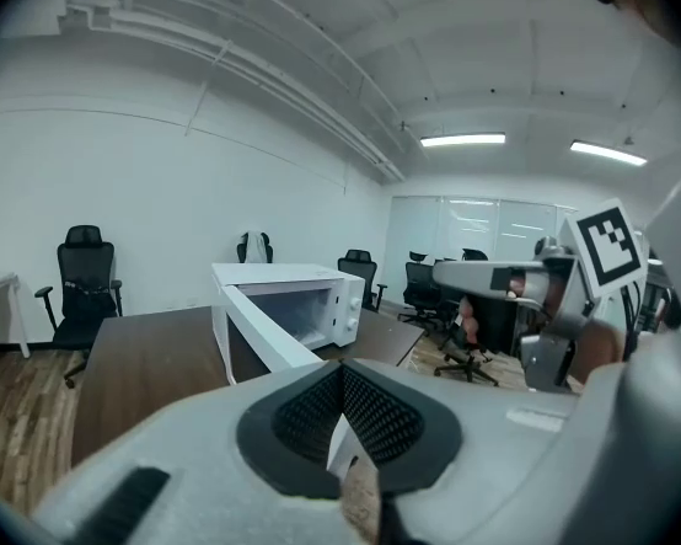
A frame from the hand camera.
### Would you say pixel (429, 302) or pixel (492, 327) is farther from the camera?
Pixel (429, 302).

### is pixel (257, 213) closer than 1.6 m to the camera
No.

### Along the viewing direction, how far away is pixel (427, 197)?
3.50 m.

### What is the distance between the camera and pixel (311, 241)?
2.77 m.

### What's the distance between pixel (412, 230) and pixel (311, 241)?
2.20 m.

### Say whether pixel (412, 230) is located less than 5 m from the camera that shot this.
Yes.

### Can you measure pixel (494, 164) to pixel (427, 197)?
1.49 m.

### depth from camera for pixel (494, 164)
2.61 m.

